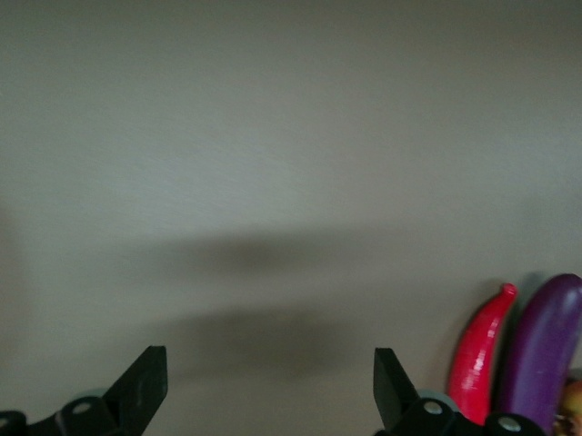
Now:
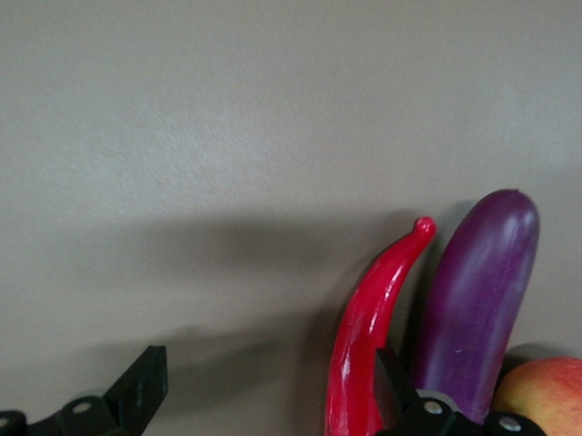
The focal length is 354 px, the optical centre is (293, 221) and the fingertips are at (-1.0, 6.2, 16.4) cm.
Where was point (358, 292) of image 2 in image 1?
[470, 332]
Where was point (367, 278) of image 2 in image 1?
[475, 323]
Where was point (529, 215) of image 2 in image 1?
out of view
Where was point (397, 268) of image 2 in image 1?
[494, 317]
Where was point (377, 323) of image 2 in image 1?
[484, 353]
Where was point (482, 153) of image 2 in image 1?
[546, 240]
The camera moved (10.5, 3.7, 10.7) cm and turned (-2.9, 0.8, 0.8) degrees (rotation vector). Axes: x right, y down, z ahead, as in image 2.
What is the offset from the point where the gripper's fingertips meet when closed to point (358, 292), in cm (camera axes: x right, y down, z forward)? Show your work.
In image 1: (470, 332)
Lens distortion: small
Corrected for the turn = (470, 332) rotated by (2.9, -0.8, -0.8) degrees = (463, 310)
Shift in x = 463 − 358 = 105 px
Pixels from centre = 463 − 293 = 170 px
Depth = (focal length × move right − pixels from centre × move ahead) / shift = (354 × 10.5 − 170 × 10.7) / 105 = (3717 − 1819) / 105 = 1898 / 105 = 18.1 cm
Right of the camera = (x − centre x) × depth / focal length = (358 − 293) × 18.1 / 354 = 3.3 cm
Down from the camera = (y − centre y) × depth / focal length = (292 − 221) × 18.1 / 354 = 3.6 cm
From the fingertips = (right, down, depth) − fingertips = (3.3, 3.6, 18.1) − (-1.0, 6.2, 16.4) = (4.3, -2.6, 1.7) cm
Between the fingers? no
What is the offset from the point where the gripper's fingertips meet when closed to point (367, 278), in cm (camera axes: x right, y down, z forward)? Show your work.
In image 1: (475, 323)
Lens distortion: small
Corrected for the turn = (475, 323) rotated by (2.9, -0.8, -0.8) degrees = (468, 301)
Shift in x = 468 − 367 = 101 px
Pixels from centre = 468 − 293 = 175 px
Depth = (focal length × move right − pixels from centre × move ahead) / shift = (354 × 10.5 − 175 × 10.7) / 101 = (3717 − 1872.5) / 101 = 1844.5 / 101 = 18.3 cm
Right of the camera = (x − centre x) × depth / focal length = (367 − 293) × 18.3 / 354 = 3.8 cm
Down from the camera = (y − centre y) × depth / focal length = (278 − 221) × 18.3 / 354 = 2.9 cm
From the fingertips = (right, down, depth) − fingertips = (3.8, 2.9, 18.3) − (-1.0, 6.2, 16.4) = (4.8, -3.3, 1.9) cm
Between the fingers? no
